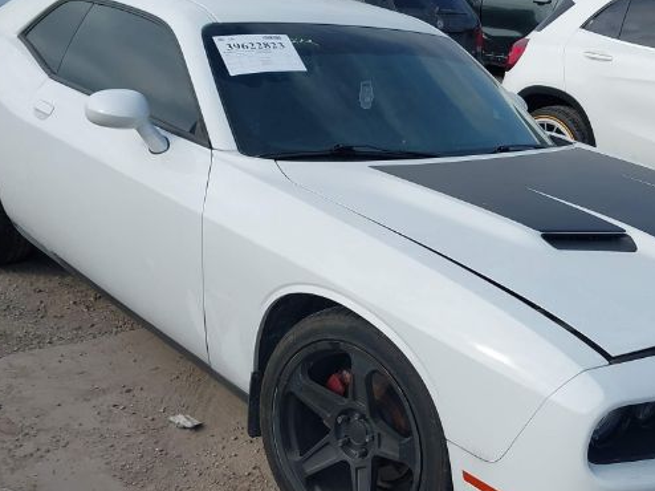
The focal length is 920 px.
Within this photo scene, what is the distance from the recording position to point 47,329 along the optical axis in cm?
445

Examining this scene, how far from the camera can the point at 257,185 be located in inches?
119

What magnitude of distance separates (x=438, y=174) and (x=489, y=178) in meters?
0.18

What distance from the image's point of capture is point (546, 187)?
318 cm

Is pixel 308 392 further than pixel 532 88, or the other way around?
pixel 532 88

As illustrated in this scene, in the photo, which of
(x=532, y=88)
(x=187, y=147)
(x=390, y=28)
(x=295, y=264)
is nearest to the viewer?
(x=295, y=264)

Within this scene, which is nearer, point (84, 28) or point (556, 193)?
point (556, 193)

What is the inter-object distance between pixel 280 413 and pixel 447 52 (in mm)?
1955

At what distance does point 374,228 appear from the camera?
2.72 m

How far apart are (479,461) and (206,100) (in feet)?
5.55

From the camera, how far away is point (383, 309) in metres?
2.50

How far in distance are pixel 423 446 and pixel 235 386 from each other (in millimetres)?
942

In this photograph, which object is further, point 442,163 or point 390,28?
point 390,28

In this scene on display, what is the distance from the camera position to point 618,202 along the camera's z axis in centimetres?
310

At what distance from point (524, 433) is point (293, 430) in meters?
0.97

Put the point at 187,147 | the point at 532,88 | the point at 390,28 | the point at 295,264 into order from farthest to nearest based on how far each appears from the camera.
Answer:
the point at 532,88 → the point at 390,28 → the point at 187,147 → the point at 295,264

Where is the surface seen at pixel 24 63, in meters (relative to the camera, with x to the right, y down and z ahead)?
(-1.38, -0.83, 4.41)

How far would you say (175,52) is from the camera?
11.7 ft

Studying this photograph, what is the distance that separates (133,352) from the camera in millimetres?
4242

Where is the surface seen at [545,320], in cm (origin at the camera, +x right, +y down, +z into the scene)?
(55, 19, 228)

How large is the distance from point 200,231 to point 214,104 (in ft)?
1.59

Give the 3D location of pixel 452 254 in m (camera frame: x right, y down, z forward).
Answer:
(0.35, 0.02, 2.58)

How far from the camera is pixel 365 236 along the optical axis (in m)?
2.68
